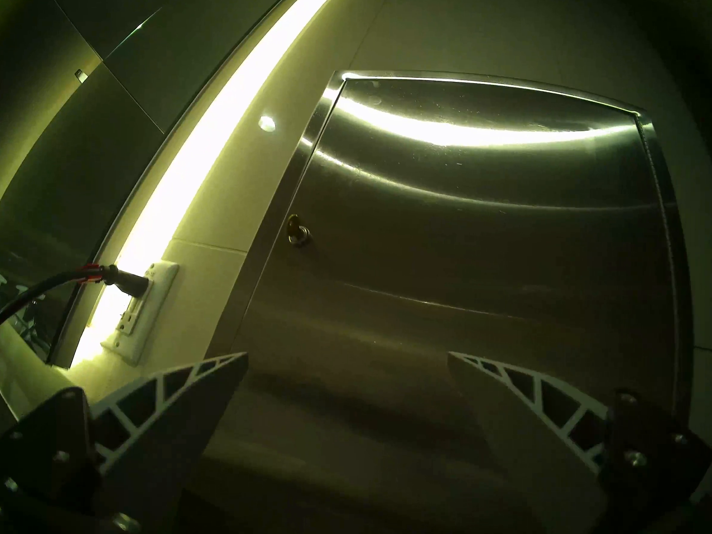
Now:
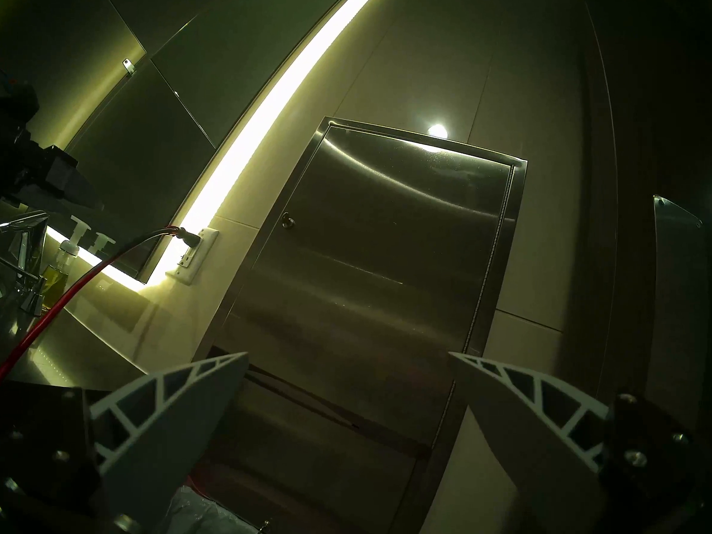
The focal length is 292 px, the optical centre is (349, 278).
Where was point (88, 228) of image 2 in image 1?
[3, 282]
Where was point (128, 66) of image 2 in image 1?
[81, 77]
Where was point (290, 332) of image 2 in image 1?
[330, 459]
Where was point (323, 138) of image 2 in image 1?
[339, 98]
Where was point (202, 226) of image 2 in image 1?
[151, 260]
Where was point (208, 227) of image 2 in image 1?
[161, 260]
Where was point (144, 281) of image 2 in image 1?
[65, 364]
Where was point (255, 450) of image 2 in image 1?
out of view
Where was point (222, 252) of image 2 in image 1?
[185, 302]
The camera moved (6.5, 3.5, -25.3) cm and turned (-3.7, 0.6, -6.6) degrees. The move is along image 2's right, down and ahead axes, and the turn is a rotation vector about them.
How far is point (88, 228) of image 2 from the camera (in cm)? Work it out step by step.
Same point in image 1: (3, 282)
Lens distortion: too large to triangulate
Depth by eye ≈ 54.6 cm
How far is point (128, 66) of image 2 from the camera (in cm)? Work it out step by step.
Same point in image 1: (81, 77)
Lens distortion: too large to triangulate
Depth by eye ≈ 88.6 cm
